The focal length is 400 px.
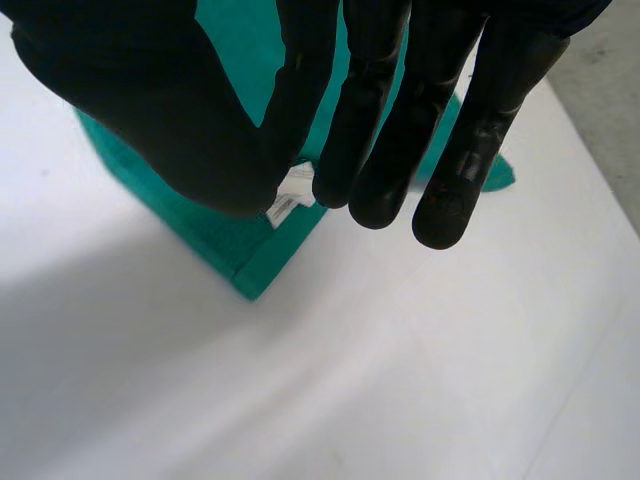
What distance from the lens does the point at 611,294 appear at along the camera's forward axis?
1.638 feet

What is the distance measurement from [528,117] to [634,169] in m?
0.19

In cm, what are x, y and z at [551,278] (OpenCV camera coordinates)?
(25.8, 4.6, 43.0)

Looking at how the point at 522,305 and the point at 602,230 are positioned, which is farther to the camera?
the point at 602,230

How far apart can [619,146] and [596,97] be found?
8.5 cm

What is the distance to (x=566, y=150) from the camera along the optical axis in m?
0.61

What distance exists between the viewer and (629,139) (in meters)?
0.60

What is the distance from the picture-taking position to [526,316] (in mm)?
383

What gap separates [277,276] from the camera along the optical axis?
26.2cm

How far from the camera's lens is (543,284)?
1.369 ft

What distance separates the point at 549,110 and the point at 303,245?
55.6cm

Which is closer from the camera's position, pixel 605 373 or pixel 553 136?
pixel 605 373

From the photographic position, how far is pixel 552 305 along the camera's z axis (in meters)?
0.41

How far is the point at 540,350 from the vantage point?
0.38 meters

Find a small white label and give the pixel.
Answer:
(288,198)

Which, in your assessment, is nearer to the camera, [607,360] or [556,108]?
[607,360]

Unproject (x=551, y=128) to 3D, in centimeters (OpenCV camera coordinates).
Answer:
(36.6, -16.9, 60.9)

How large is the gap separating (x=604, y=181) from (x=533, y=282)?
1.195ft
